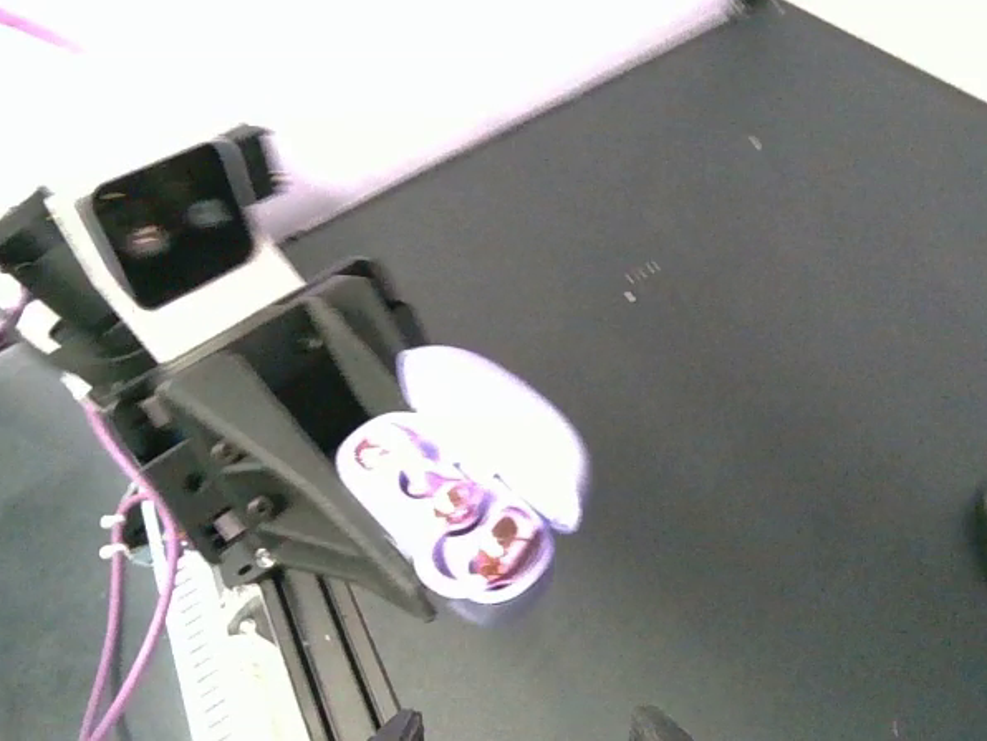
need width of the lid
About 1.9 cm.
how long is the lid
About 5.8 cm.
